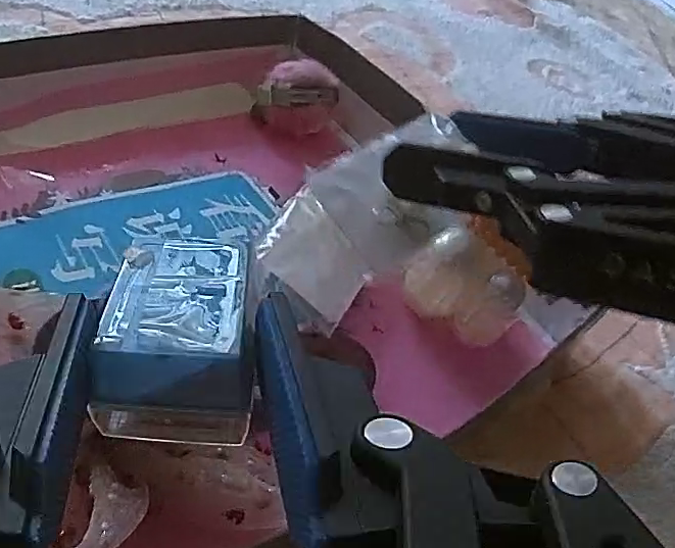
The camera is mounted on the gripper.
(1) Measure the small blue box at (173,328) to the spot at (642,97), straight line.
Solution: 54.2 centimetres
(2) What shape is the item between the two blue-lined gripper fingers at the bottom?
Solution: It is rectangular, like a small box.
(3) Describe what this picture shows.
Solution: Black gripper fingers hold a small blue and clear box over a pink-bottomed open box containing a pink pompom, clear plastic packets and a blue panel with white Chinese characters, all on a patterned cloth.
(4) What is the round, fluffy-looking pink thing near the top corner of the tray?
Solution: It looks like a pink pompom with a clip or band across it.
